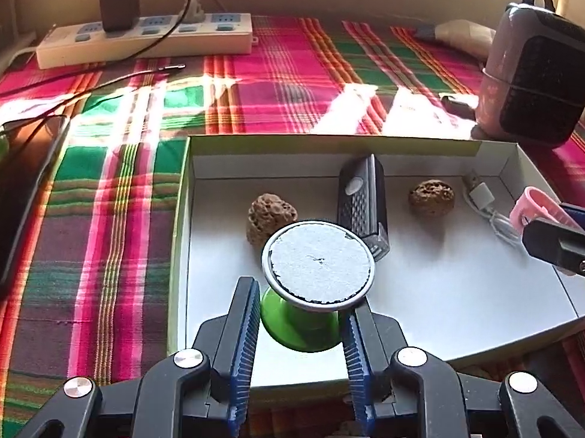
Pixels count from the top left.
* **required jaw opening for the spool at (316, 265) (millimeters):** 29
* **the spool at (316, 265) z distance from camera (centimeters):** 10.7
